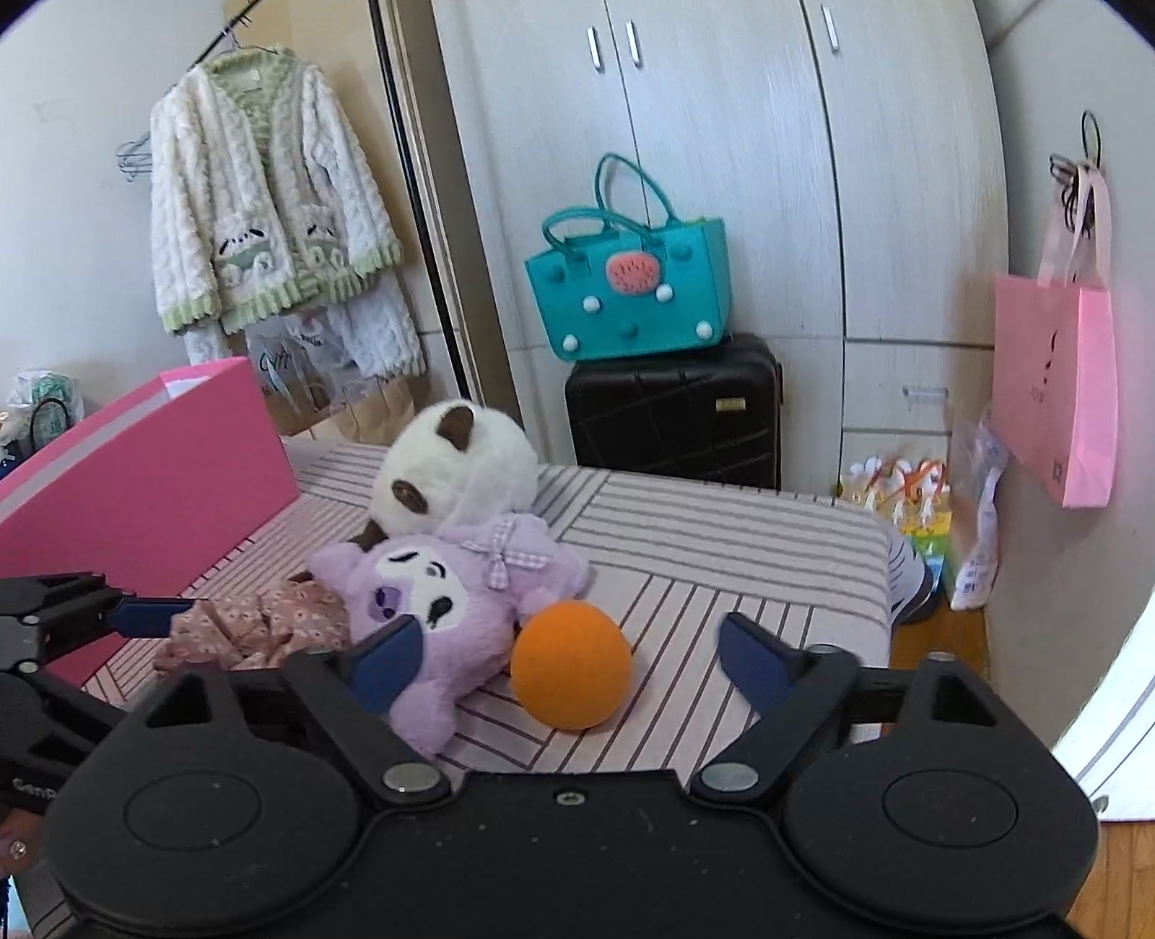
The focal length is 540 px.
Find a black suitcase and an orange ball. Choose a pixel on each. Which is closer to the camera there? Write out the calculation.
Black suitcase: pixel (672, 412), depth ~ 83.6 cm
Orange ball: pixel (571, 665), depth ~ 16.0 cm
Depths: 16.0 < 83.6
Closer: orange ball
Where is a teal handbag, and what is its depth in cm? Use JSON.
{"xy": [629, 289], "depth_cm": 78.3}
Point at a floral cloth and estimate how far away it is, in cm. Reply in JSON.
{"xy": [253, 622], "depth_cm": 18.5}
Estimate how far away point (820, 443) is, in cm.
100.9
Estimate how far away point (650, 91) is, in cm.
73.9
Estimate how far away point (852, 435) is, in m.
0.974
